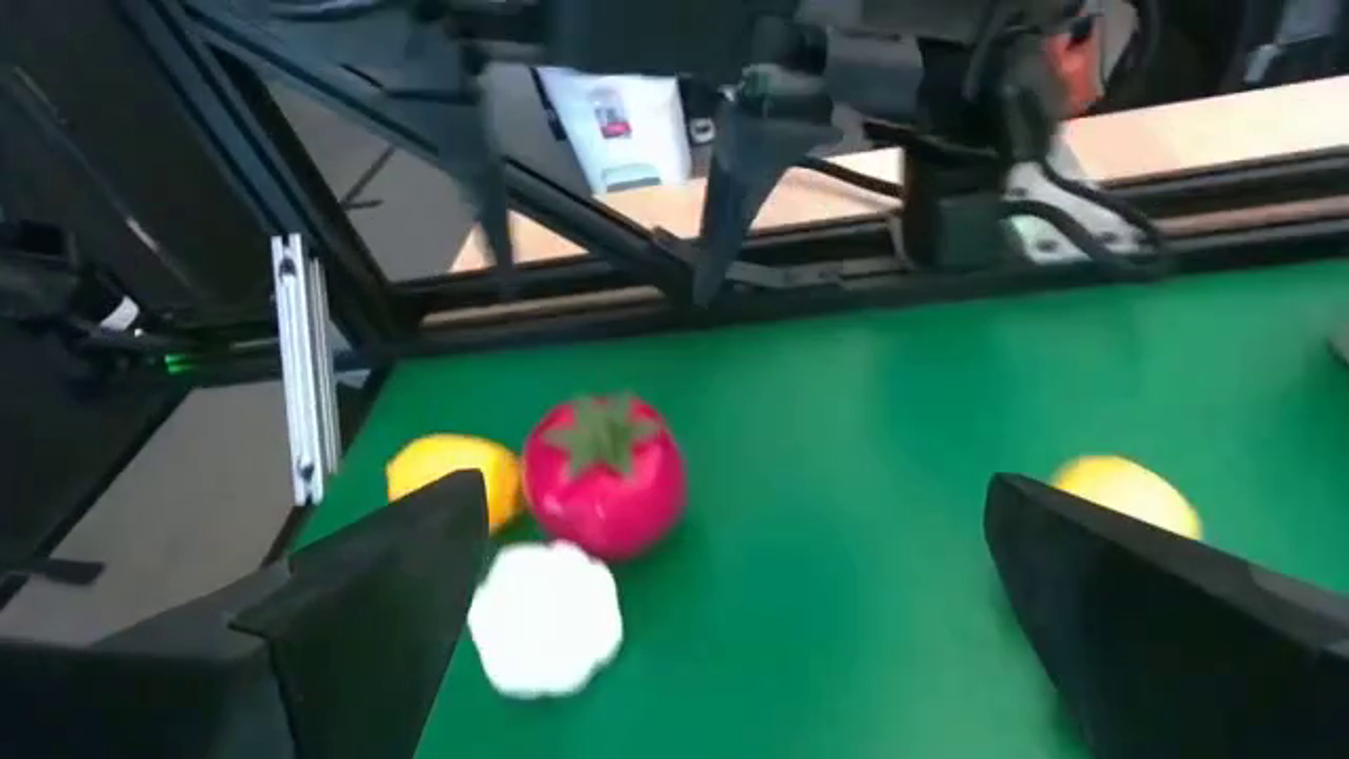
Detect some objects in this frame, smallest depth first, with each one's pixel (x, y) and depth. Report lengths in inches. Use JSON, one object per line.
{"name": "yellow ball", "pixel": [1118, 483], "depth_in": 9.1}
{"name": "red tomato", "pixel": [605, 477], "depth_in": 10.5}

